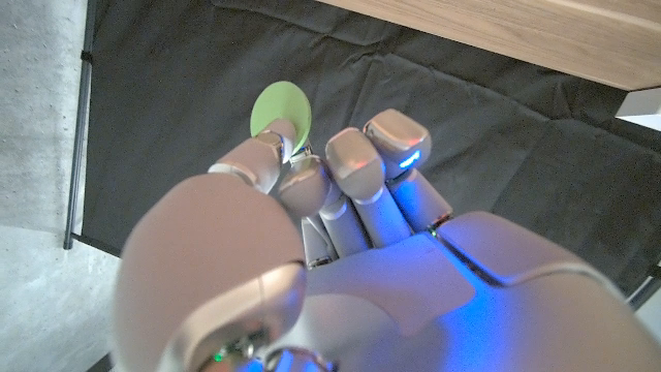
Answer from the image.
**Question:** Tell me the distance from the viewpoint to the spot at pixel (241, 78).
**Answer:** 0.577 m

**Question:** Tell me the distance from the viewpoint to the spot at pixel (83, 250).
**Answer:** 0.818 m

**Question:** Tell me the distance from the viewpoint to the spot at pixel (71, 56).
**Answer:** 0.645 m

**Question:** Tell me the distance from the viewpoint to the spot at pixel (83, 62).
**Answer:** 0.643 m

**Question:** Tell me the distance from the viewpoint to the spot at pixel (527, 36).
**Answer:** 0.387 m

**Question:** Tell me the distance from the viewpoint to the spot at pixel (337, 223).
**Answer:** 0.102 m

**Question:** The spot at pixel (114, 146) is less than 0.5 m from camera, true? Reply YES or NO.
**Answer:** NO

